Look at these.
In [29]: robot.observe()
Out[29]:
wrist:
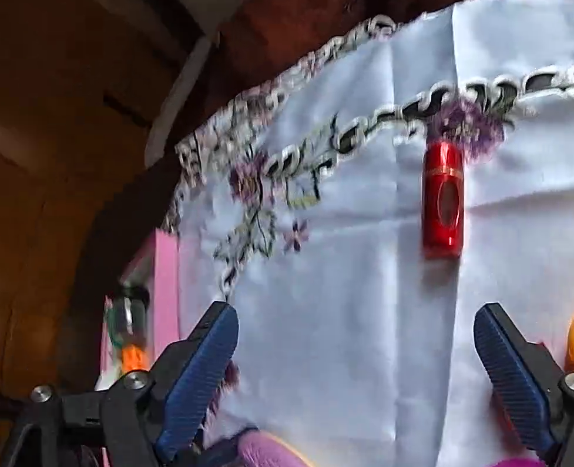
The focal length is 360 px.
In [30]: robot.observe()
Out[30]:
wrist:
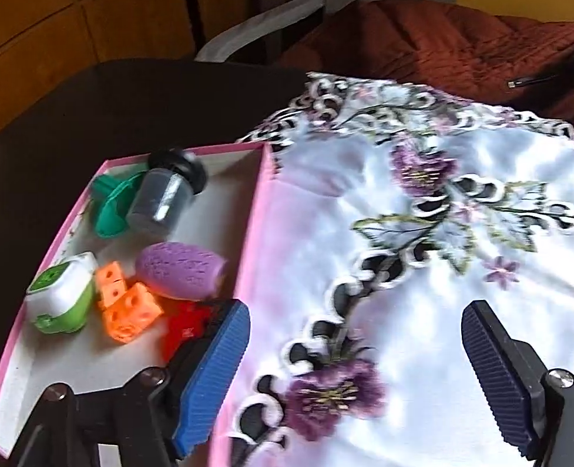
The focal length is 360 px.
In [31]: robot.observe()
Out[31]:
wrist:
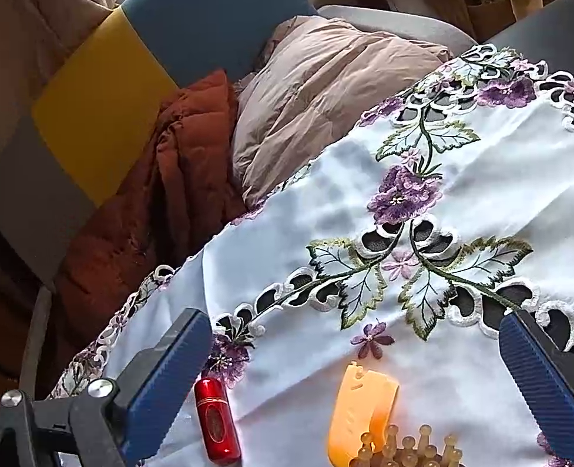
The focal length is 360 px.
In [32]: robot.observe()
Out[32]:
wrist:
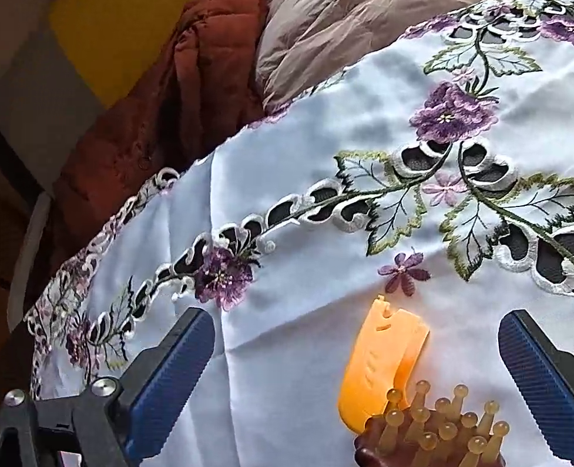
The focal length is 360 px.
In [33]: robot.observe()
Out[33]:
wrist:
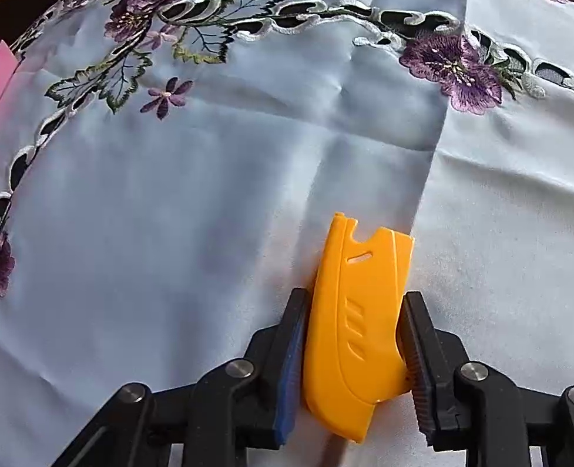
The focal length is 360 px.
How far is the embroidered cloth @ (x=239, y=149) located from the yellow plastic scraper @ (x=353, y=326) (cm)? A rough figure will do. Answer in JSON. {"value_cm": 9}
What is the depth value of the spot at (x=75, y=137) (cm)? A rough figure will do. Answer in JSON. {"value_cm": 17}
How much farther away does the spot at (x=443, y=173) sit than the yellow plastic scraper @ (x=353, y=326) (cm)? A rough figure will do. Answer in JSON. {"value_cm": 4}
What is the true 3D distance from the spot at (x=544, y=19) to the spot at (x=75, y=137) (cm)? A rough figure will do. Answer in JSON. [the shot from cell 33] {"value_cm": 31}
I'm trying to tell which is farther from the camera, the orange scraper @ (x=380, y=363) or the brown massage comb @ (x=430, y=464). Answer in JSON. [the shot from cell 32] {"value": "orange scraper"}
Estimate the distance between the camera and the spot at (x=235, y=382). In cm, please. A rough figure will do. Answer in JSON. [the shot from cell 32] {"value_cm": 22}
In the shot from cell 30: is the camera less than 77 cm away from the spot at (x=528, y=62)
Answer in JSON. {"value": true}
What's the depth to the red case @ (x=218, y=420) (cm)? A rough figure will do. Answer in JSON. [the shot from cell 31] {"value_cm": 25}
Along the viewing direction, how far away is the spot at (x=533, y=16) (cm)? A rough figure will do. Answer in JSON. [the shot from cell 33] {"value_cm": 18}
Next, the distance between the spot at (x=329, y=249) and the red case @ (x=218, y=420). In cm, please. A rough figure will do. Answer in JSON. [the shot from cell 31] {"value_cm": 17}
